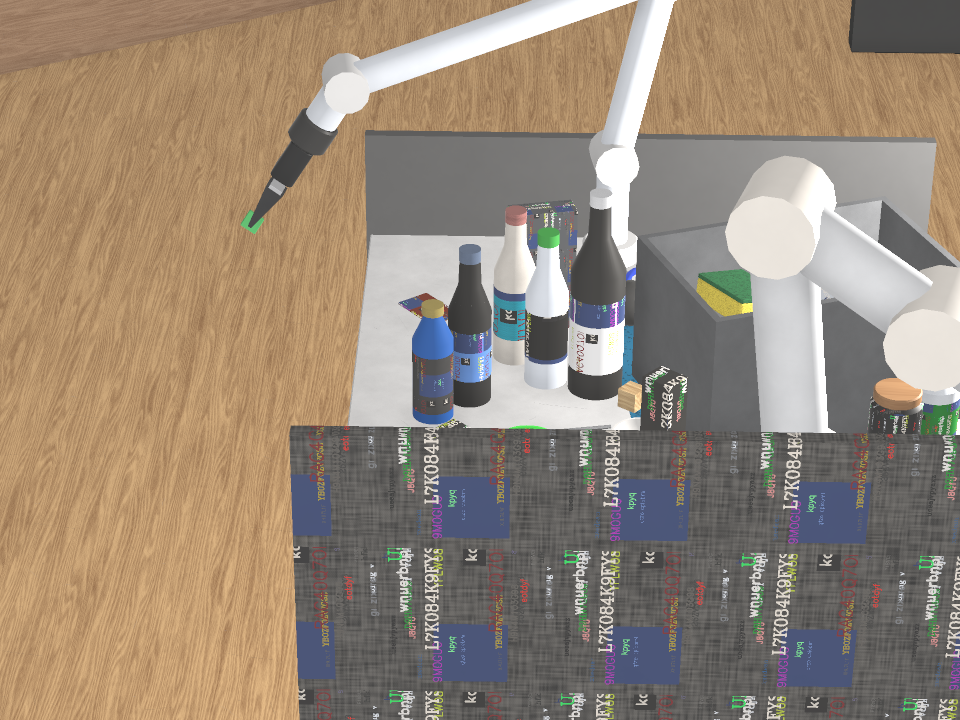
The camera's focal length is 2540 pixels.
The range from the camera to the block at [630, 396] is 3.49 m.
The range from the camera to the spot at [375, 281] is 3.83 m.
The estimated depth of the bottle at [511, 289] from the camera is 3.55 m.
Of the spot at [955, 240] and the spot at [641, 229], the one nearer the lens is the spot at [641, 229].
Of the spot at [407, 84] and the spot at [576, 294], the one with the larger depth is the spot at [407, 84].
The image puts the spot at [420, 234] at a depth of 4.04 m.
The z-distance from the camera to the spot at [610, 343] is 3.49 m.
